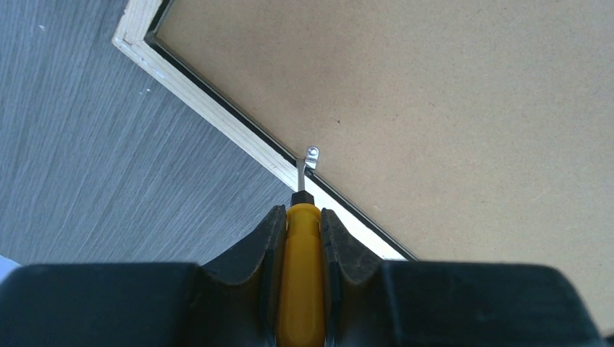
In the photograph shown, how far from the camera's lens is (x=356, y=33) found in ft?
0.542

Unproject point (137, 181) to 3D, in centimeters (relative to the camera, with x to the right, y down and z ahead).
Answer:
(-13.8, 0.5, 25.2)

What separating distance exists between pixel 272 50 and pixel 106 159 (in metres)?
0.165

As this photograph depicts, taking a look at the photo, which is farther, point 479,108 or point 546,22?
point 479,108

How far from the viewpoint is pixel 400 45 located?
0.541ft

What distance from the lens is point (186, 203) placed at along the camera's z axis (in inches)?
10.15

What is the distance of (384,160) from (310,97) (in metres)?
0.062

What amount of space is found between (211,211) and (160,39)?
134 mm

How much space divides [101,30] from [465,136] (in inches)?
9.15

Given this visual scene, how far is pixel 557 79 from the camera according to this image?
163 millimetres

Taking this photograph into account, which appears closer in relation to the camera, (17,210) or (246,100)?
(246,100)

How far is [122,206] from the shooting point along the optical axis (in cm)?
26.9

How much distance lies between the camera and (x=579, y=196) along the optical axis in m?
0.196

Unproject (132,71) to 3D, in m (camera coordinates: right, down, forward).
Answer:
(-0.115, -0.068, 0.204)

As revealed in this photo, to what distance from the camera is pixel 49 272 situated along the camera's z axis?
0.109 ft

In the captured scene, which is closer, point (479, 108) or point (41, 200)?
point (479, 108)

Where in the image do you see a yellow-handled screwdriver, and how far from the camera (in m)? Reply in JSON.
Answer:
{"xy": [303, 275], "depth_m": 0.099}

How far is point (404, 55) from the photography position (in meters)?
0.167
